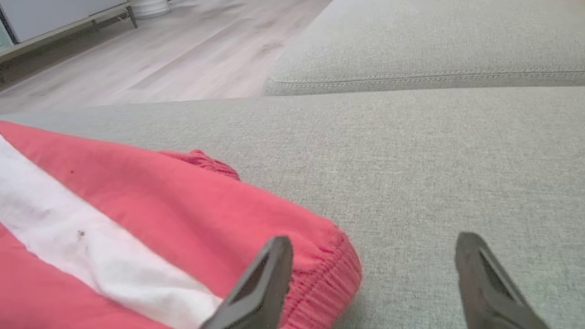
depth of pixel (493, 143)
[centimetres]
25.4
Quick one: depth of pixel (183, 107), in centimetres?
43.8
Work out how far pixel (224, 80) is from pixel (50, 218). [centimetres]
157.7
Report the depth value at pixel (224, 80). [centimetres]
175.8
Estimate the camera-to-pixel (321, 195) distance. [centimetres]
23.6
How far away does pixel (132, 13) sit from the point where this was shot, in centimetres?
319.0
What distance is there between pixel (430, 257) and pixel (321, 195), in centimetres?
7.8
